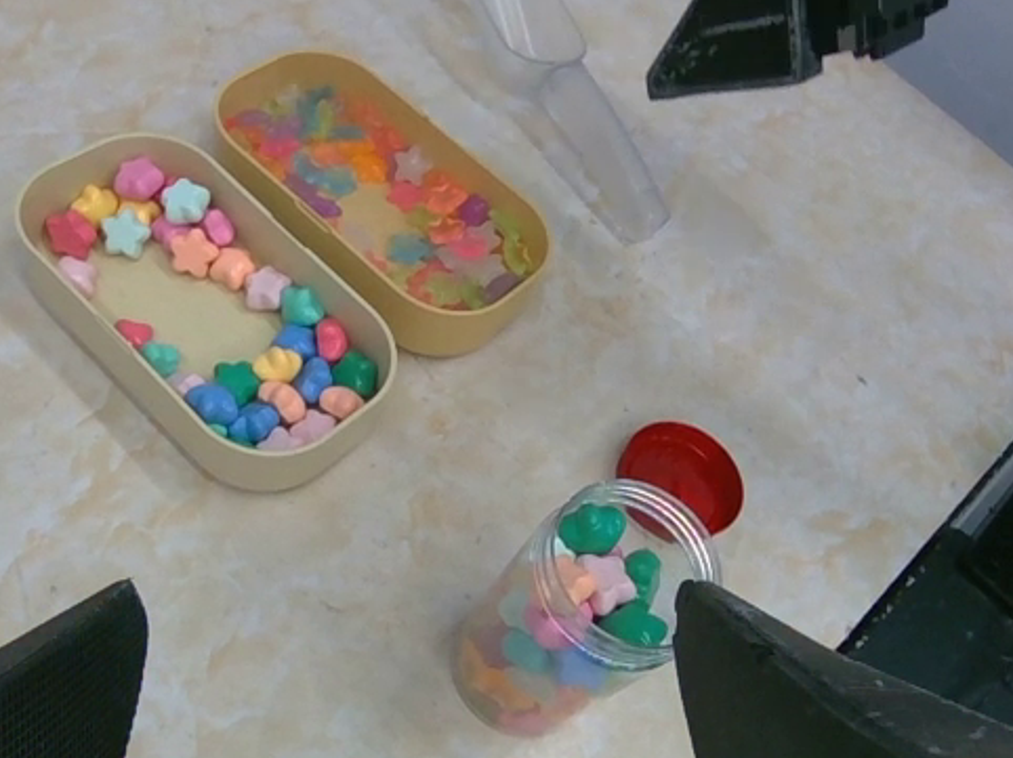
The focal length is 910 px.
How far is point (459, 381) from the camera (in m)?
0.468
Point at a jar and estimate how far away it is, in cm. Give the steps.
Pixel: (541, 660)
Opposite edges: (516, 558), (653, 669)
Span in pixels = sqrt((653 - 516)^2 + (669 - 558)^2) = 176 px
True span ≈ 5.9 cm
Depth = focal length * true span / span in pixels = 910 * 5.9 / 176 = 30.5 cm
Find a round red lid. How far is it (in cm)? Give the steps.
Pixel: (675, 456)
Opposite edges: (632, 436), (741, 503)
Span in pixels = sqrt((741 - 632)^2 + (503 - 436)^2) = 128 px
True span ≈ 6.4 cm
Depth = focal length * true span / span in pixels = 910 * 6.4 / 128 = 45.5 cm
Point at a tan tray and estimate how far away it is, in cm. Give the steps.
Pixel: (200, 318)
Opposite edges: (120, 386), (281, 226)
Span in pixels = sqrt((281 - 120)^2 + (386 - 226)^2) = 227 px
True span ≈ 11.1 cm
Depth = focal length * true span / span in pixels = 910 * 11.1 / 227 = 44.5 cm
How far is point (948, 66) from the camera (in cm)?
71.4
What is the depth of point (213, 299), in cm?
45.1
